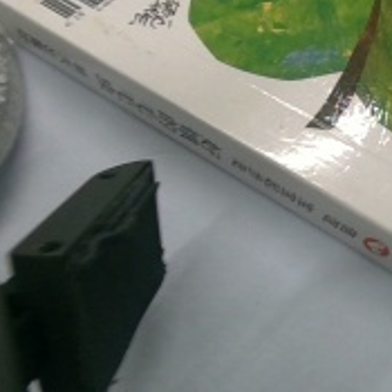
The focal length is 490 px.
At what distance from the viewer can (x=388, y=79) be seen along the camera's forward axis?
4.73 inches

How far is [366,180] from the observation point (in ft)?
0.359

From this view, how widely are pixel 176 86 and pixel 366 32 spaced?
54mm

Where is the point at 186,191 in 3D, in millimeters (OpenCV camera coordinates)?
(-2, -1, 128)

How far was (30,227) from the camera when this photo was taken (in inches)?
5.09

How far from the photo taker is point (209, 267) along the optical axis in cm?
11.9

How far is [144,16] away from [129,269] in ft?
0.252

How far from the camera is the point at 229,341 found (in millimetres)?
111

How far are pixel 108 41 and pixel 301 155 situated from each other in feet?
0.190

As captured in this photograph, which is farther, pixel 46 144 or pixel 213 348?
pixel 46 144

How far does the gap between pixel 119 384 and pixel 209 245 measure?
0.120 ft

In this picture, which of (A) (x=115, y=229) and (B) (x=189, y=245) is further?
(B) (x=189, y=245)

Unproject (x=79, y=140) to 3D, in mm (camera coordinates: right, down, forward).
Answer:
(-30, -15, 137)

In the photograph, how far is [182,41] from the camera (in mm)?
129

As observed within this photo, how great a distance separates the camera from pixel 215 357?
0.362 feet

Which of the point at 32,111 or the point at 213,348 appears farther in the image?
the point at 32,111

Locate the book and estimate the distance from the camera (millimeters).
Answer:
[319,54], 124 millimeters

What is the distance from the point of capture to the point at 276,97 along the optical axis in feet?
0.394
